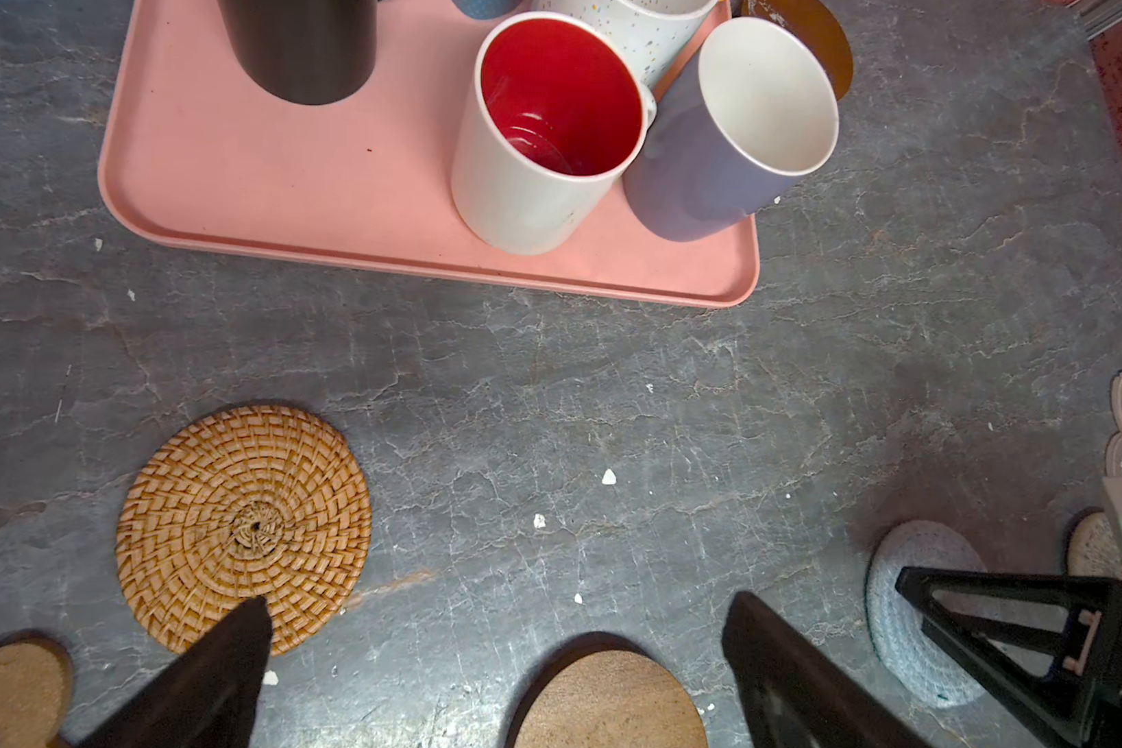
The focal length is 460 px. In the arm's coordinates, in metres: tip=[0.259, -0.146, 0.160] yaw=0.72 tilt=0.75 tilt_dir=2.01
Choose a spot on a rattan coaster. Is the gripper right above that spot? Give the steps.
Rattan coaster: at (244, 519)
Where the gripper would land: (419, 539)
Offset right in the image ≈ -0.083 m
Offset up in the image ≈ 0.012 m
Image right, in the arm's axes = (cos(yaw), sin(yaw)) = (cos(0.72), sin(0.72)) = (0.752, 0.659)
Image up, in the arm's axes = (-sin(yaw), cos(yaw)) = (-0.659, 0.752)
Move = offset right × image right + offset up × image up = -0.083 × (0.752, 0.659) + 0.012 × (-0.659, 0.752) = (-0.070, -0.046) m
Target = tip + move = (0.259, -0.146) + (-0.070, -0.046) = (0.189, -0.192) m
Distance to move = √((-0.070)² + (-0.046)²) = 0.084 m
Lined up (within 0.02 m)? 0.084 ≥ 0.02, so no
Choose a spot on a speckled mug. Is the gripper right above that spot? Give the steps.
Speckled mug: at (655, 19)
Where the gripper would land: (419, 539)
Offset right in the image ≈ 0.093 m
Offset up in the image ≈ 0.224 m
Image right, in the arm's axes = (cos(yaw), sin(yaw)) = (cos(0.72), sin(0.72)) = (0.752, 0.659)
Image up, in the arm's axes = (-sin(yaw), cos(yaw)) = (-0.659, 0.752)
Move = offset right × image right + offset up × image up = 0.093 × (0.752, 0.659) + 0.224 × (-0.659, 0.752) = (-0.078, 0.230) m
Target = tip + move = (0.259, -0.146) + (-0.078, 0.230) = (0.181, 0.084) m
Distance to move = √((-0.078)² + 0.230²) = 0.243 m
Lined up (within 0.02 m)? 0.243 ≥ 0.02, so no
